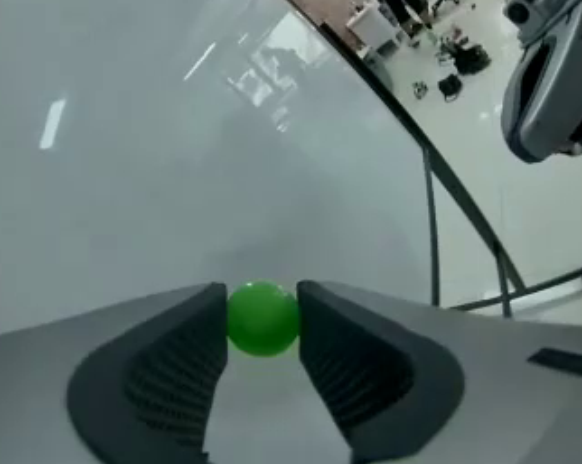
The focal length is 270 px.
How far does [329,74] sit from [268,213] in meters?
0.27

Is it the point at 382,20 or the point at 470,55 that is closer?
the point at 470,55

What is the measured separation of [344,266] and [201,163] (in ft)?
0.52

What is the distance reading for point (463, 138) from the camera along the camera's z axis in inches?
69.94

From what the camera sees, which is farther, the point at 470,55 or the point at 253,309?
the point at 470,55

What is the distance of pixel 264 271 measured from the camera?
0.658 ft

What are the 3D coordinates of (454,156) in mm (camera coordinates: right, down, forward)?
(1177, -473, 1767)

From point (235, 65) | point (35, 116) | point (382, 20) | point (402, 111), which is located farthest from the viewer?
point (382, 20)

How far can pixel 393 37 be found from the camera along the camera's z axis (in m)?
3.94

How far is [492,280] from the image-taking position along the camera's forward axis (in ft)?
3.80

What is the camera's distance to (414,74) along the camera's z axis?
2.84 m

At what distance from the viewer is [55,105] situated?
11.8 cm

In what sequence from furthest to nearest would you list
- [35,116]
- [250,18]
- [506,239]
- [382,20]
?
[382,20]
[506,239]
[250,18]
[35,116]

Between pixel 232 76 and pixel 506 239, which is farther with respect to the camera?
pixel 506 239

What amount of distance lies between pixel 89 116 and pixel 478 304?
1299 mm

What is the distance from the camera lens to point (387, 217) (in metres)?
0.34

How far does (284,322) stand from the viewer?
0.11 metres

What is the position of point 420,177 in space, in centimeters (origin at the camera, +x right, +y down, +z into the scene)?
(22.8, -8.5, 45.8)

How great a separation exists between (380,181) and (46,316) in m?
0.36

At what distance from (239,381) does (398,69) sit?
425.4 centimetres

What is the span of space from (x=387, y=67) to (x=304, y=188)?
4.52m

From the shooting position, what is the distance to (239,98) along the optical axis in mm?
225

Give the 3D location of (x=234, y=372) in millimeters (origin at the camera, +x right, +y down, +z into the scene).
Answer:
(-33, 88, 167)
